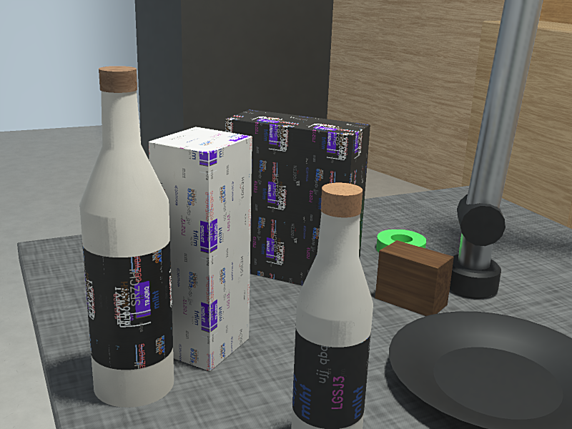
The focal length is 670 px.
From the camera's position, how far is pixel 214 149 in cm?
60.4

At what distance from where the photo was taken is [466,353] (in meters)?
0.715

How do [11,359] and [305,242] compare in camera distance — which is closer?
[305,242]

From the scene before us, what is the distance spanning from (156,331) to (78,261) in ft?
1.151

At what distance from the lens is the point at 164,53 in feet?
7.990

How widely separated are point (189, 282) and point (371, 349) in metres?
0.215

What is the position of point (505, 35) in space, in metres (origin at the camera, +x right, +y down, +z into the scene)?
(0.245, -0.200, 0.751)

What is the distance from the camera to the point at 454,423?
2.001ft

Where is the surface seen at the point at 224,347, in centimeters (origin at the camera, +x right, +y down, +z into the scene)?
(-6.3, 13.7, 69.2)

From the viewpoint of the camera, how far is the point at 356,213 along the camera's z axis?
49.2cm

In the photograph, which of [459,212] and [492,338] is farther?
[459,212]

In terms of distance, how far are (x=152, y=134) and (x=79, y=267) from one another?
75.41 inches

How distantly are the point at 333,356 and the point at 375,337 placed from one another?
0.246m

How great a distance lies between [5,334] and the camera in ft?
7.221

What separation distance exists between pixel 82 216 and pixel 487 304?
1.664ft

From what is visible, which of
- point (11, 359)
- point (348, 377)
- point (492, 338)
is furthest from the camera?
point (11, 359)

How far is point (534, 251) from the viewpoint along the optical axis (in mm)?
996

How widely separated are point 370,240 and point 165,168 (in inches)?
18.30

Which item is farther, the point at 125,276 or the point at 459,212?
the point at 459,212

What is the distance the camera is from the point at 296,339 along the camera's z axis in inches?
20.95

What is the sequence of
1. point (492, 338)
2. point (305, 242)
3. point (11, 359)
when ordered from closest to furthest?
point (492, 338) < point (305, 242) < point (11, 359)

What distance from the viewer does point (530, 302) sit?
0.839 metres

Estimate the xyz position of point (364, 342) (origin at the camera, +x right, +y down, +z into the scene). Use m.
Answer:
(0.060, 0.098, 0.519)
